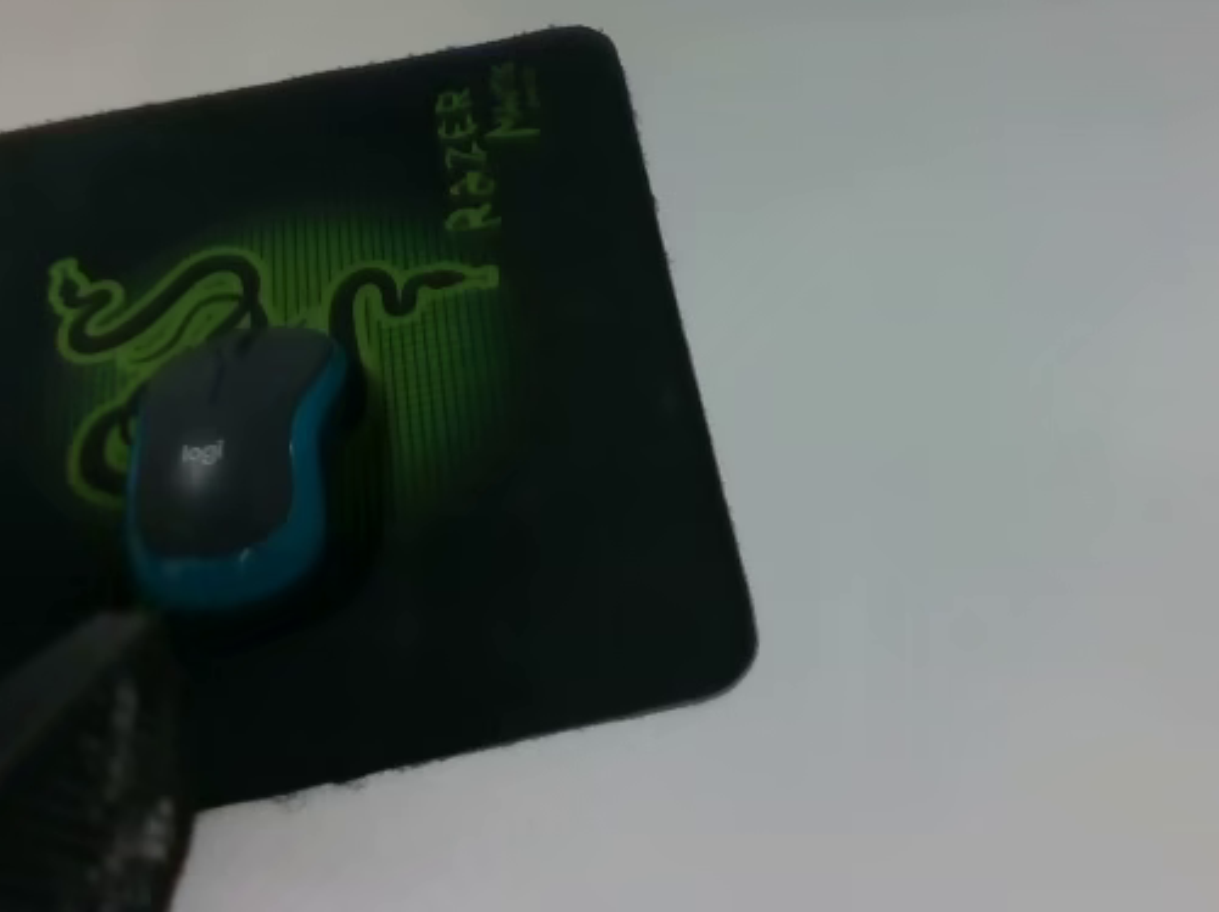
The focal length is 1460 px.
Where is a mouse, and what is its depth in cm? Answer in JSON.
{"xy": [234, 473], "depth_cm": 39.3}
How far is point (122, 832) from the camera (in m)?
0.108
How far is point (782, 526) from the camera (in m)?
0.409
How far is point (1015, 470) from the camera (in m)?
0.413
